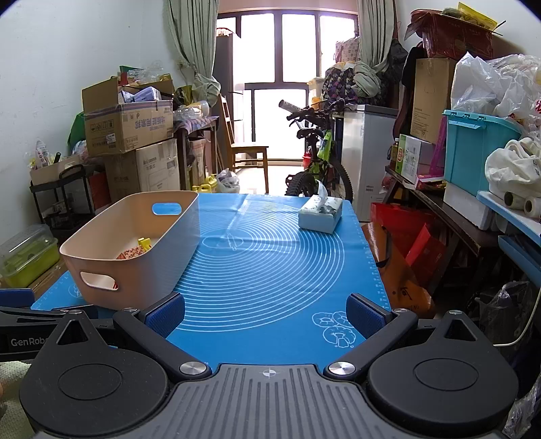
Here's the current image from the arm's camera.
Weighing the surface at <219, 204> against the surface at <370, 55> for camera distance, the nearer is the surface at <219, 204>.
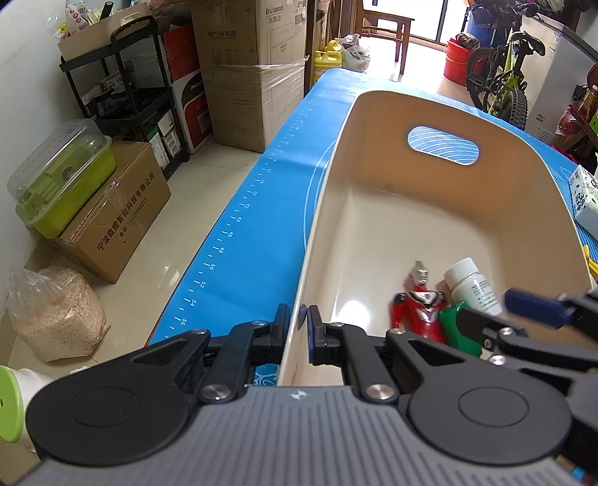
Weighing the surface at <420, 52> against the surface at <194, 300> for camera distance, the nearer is the surface at <194, 300>.
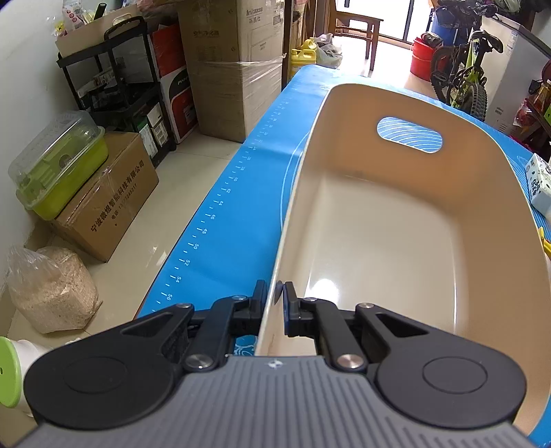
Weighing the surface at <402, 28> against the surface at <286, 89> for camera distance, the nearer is the surface at <286, 89>.
